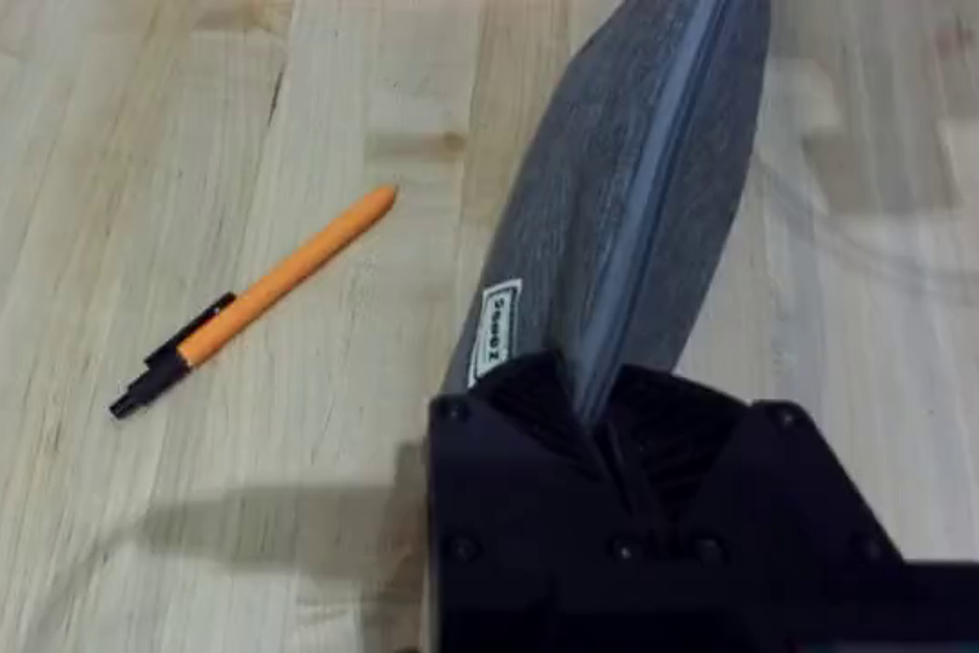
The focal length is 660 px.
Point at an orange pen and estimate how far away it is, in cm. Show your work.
Pixel: (191, 347)
Endpoints: (112, 410), (389, 187)
Size in the image = √((389 − 112)² + (410 − 187)²) = 356 px
Actual size ≈ 14.3 cm
Depth = focal length × actual size ÷ size in the image = 660 × 14.3 ÷ 356 = 26.5 cm
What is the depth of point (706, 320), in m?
0.281
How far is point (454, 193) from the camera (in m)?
0.296
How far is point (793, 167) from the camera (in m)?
0.308
